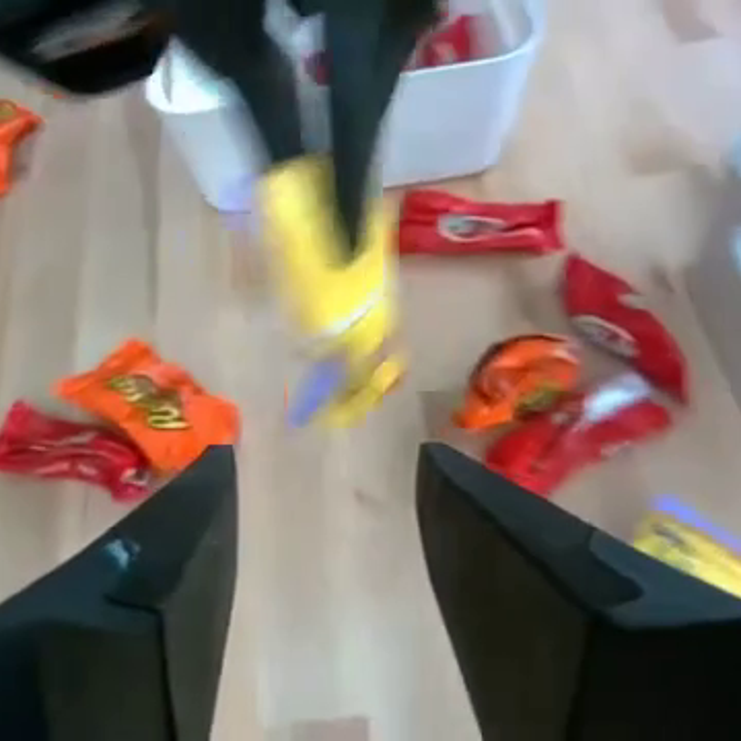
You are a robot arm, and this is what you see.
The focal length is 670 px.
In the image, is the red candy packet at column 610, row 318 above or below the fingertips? above
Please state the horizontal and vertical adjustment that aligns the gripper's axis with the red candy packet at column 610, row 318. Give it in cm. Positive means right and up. [13.8, -3.1]
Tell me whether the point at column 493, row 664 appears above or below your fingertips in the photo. below
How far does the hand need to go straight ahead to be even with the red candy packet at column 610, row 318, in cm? 19.7
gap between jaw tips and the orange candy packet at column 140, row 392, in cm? 22.7
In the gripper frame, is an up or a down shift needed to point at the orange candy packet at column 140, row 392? down
